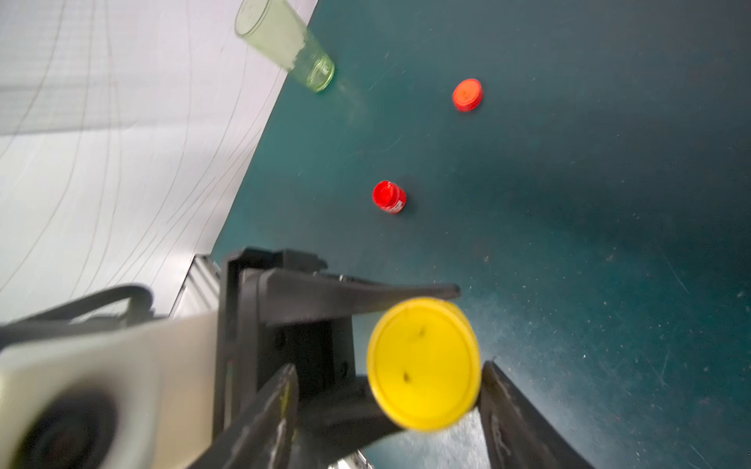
Q1. Using top-left origin pixel coordinates, which of the yellow lid near (423,349) or the red lid near (468,93) has the maximum vertical coordinate?
Options: the yellow lid | the red lid
A1. the yellow lid

Q2. Taking image rows numbered from the top, is the row of the red lid near (468,93) minus the row of the yellow lid near (423,349) positive or negative?
Options: positive | negative
A2. negative

Q3. Is `depth(the yellow lid near (423,349)) - depth(the red lid near (468,93))` negative or positive?
Options: negative | positive
A3. negative

